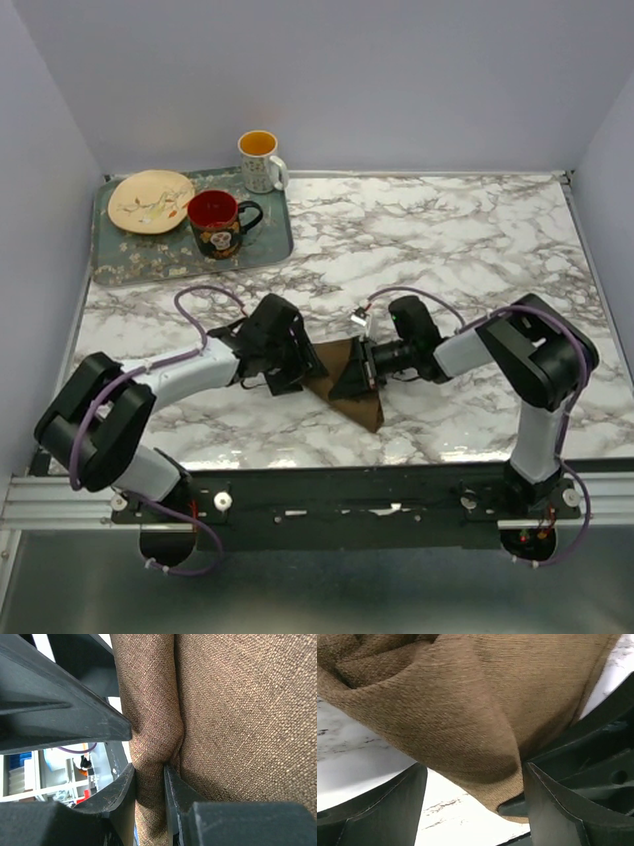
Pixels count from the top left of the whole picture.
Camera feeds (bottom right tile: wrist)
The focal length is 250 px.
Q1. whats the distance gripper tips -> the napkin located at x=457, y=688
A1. 6.2 cm

